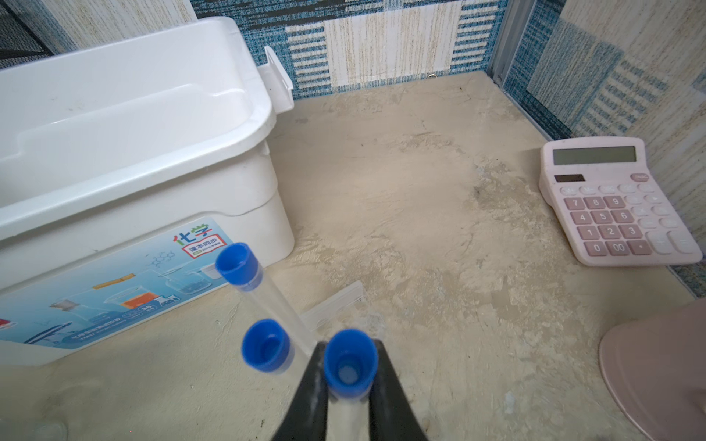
Judging from the image, how far is the surface at [115, 352] from the surface at [356, 86]?
a) 6.1 centimeters b) 54.4 centimeters c) 12.7 centimeters d) 26.3 centimeters
b) 54.4 centimeters
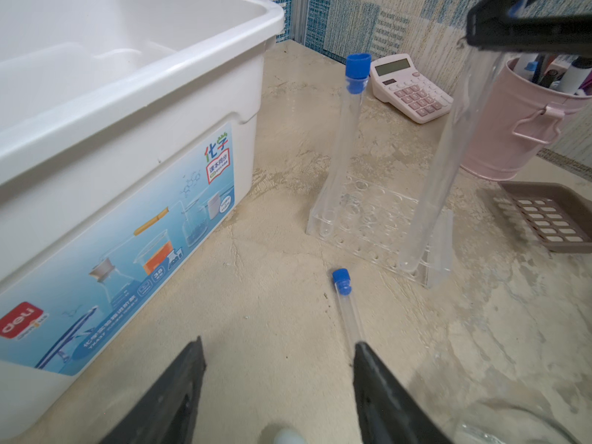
Judging from the image, how far is the surface at [314, 411] from the surface at [504, 239]?
a) 11.8 centimeters b) 27.9 centimeters c) 18.1 centimeters d) 42.9 centimeters
b) 27.9 centimeters
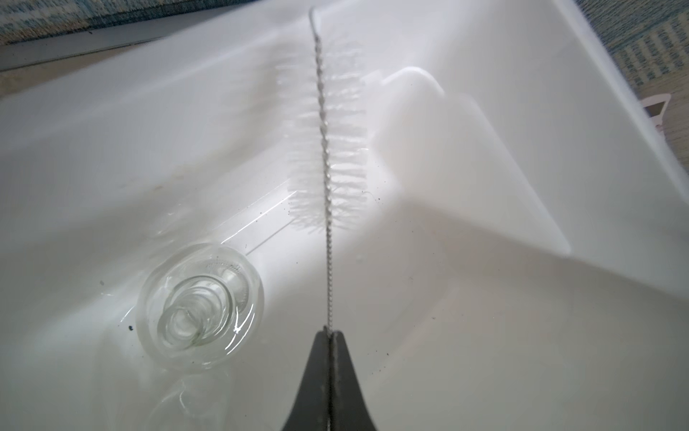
Judging from the image, how far is the surface at [550, 73] from the surface at [511, 301]?
a) 42.0 centimeters b) 26.3 centimeters c) 16.4 centimeters
c) 16.4 centimeters
